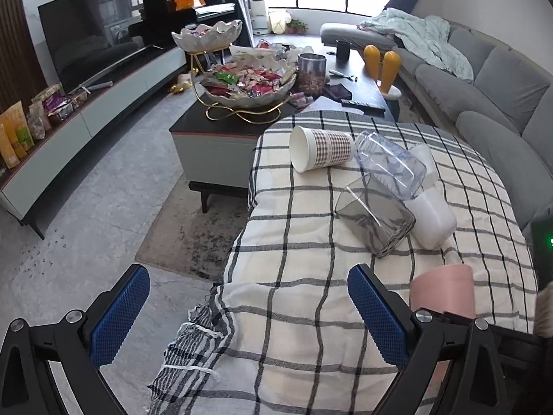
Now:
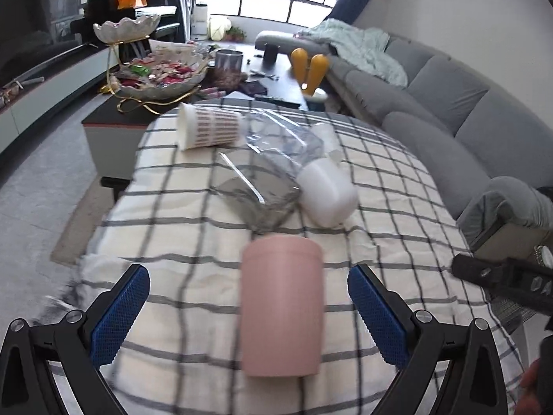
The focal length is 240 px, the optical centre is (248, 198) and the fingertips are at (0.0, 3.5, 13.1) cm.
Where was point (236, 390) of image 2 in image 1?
[357, 392]
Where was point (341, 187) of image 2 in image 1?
[443, 214]
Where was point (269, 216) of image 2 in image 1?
[390, 243]
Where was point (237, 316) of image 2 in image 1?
[363, 330]
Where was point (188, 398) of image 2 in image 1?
[320, 401]
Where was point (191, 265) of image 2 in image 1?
[325, 288]
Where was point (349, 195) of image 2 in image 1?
[450, 222]
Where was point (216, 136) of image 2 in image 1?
[333, 159]
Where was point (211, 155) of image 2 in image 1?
[327, 177]
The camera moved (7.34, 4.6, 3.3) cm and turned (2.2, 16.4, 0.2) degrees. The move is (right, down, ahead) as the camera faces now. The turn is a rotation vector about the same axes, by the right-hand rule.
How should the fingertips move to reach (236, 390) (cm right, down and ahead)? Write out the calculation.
In image 1: (357, 392)
Lens distortion: too large to triangulate
Depth ≈ 15.3 cm
Right of the camera ≈ -1.0 cm
Down from the camera ≈ 16.1 cm
Offset = (right, down, depth) − fingertips = (-1.0, 16.1, 15.3) − (0.0, 3.5, 13.1) = (-1.0, 12.6, 2.2) cm
Between the fingers? no
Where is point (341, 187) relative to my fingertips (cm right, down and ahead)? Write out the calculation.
In image 1: (443, 214)
Lens distortion: too large to triangulate
Depth ≈ 26.8 cm
Right of the camera ≈ 10.9 cm
Down from the camera ≈ -1.3 cm
Offset = (right, down, depth) − fingertips = (10.9, -1.3, 26.8) − (0.0, 3.5, 13.1) = (10.9, -4.8, 13.7) cm
Between the fingers? no
